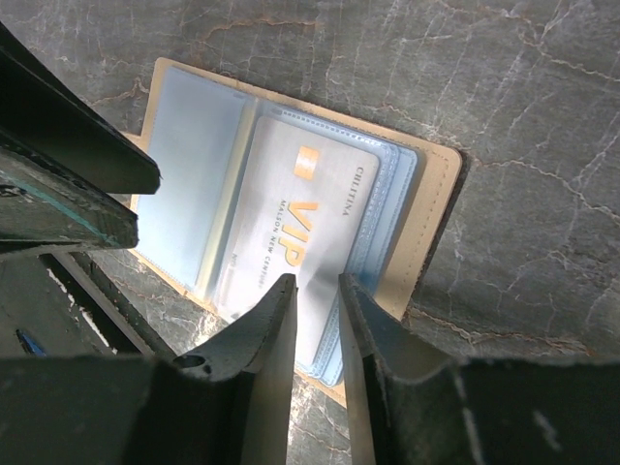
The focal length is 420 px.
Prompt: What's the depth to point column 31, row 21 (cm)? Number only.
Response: 28.4

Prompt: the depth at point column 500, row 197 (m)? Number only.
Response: 0.129

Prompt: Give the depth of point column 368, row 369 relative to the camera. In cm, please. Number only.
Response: 6.8

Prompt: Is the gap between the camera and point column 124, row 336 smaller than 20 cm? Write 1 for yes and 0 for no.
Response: 0

